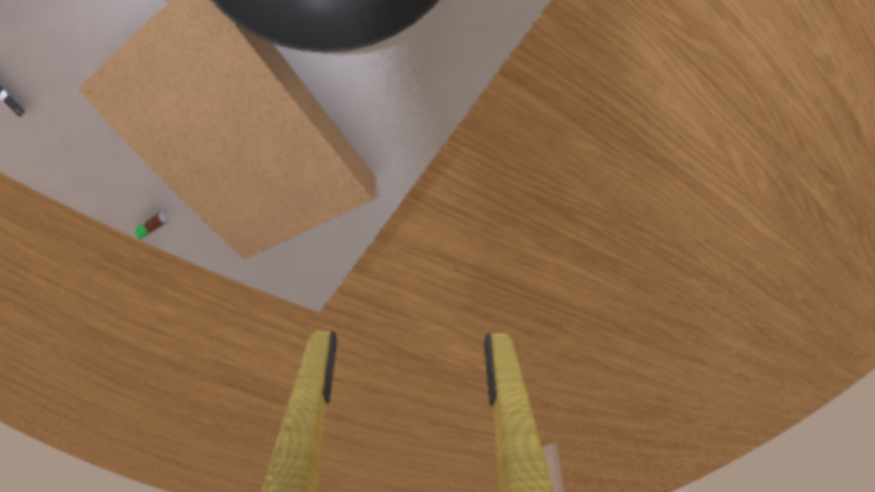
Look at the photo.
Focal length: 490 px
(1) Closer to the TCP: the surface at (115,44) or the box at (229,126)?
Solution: the box
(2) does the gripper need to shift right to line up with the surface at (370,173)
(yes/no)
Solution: no
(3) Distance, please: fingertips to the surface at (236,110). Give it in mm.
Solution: approx. 319 mm
